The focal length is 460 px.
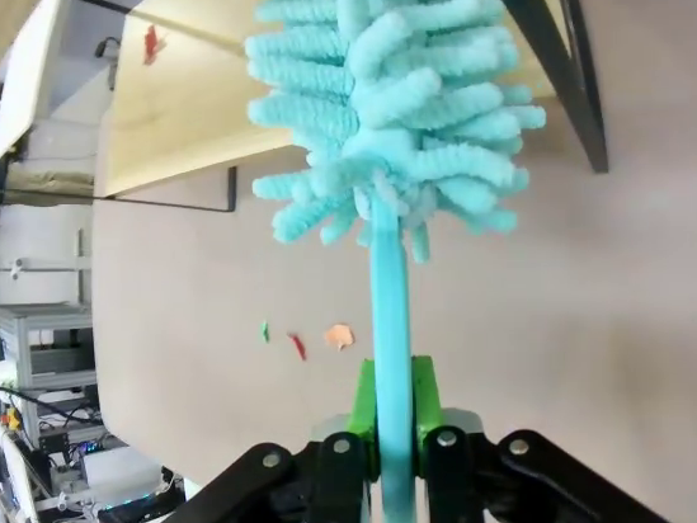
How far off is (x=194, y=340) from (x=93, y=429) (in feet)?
5.421

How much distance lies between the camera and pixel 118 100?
1.274ft

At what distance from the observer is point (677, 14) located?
0.248 metres

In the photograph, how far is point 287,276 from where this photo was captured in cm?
46.7

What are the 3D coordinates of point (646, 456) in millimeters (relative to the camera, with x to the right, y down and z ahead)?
(219, 142, 268)

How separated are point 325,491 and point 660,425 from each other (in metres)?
0.296

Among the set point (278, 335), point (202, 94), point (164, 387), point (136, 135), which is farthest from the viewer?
point (164, 387)

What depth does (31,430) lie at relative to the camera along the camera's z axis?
1.457 m

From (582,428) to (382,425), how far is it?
0.258 meters

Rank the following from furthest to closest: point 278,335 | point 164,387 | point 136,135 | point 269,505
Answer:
1. point 164,387
2. point 278,335
3. point 136,135
4. point 269,505

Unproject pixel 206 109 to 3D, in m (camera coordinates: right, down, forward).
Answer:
(-0.098, -0.106, 0.299)

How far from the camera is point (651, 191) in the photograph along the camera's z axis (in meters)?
0.273

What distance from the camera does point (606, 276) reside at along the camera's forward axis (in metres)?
0.294

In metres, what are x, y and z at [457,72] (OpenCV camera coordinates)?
(0.029, -0.049, 0.111)

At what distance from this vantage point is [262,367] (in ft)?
1.603

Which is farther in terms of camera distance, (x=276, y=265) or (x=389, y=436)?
(x=276, y=265)

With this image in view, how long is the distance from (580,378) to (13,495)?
2.418 meters

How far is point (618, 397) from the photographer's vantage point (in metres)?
0.284

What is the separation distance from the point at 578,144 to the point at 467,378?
20.0 cm

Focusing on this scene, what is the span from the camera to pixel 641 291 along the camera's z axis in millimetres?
278

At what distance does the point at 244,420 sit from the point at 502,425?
300 mm

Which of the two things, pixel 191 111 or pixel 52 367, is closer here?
pixel 191 111
